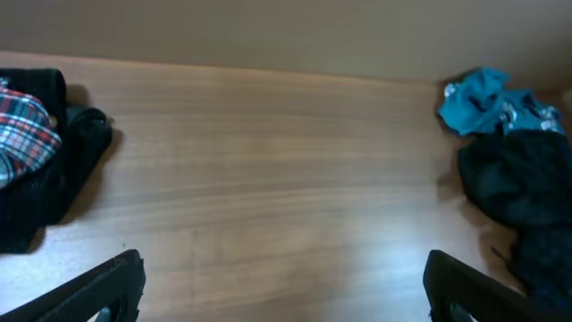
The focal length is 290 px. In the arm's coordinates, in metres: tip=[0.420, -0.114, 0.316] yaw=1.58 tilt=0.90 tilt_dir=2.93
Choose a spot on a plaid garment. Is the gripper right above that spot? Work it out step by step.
Plaid garment: at (30, 141)
Where the gripper would land: (220, 282)
Offset right in the image ≈ -0.216 m
Offset up in the image ≈ 0.132 m
Image right, in the arm's axes = (cos(yaw), sin(yaw)) = (cos(1.58), sin(1.58)) = (-0.009, 1.000)
Image up, in the arm's axes = (-sin(yaw), cos(yaw)) = (-1.000, -0.009)
Move = offset right × image right + offset up × image up = -0.216 × (-0.009, 1.000) + 0.132 × (-1.000, -0.009) = (-0.130, -0.217) m
Target = tip + move = (0.420, -0.114) + (-0.130, -0.217) = (0.290, -0.331) m
Distance to move = √((-0.130)² + (-0.217)²) = 0.253 m
Lined up (within 0.02 m)? 0.253 ≥ 0.02, so no
